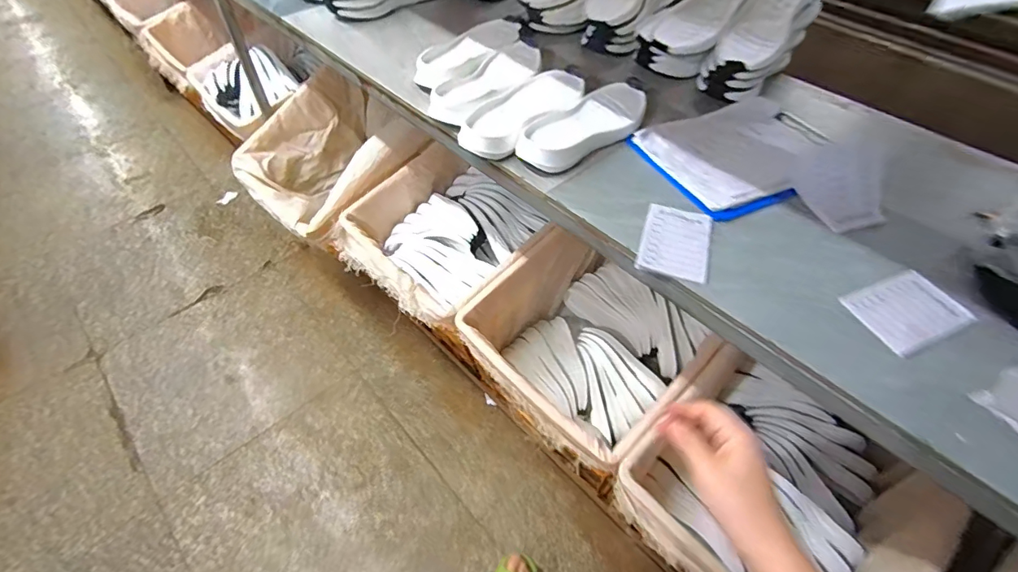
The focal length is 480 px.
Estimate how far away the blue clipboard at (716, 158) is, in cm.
75.0
